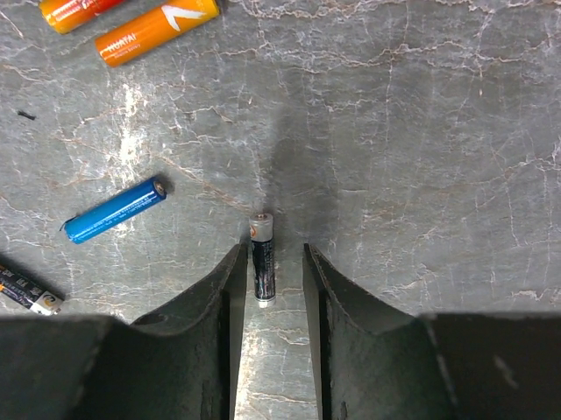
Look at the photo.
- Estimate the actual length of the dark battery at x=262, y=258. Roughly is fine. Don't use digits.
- Four centimetres
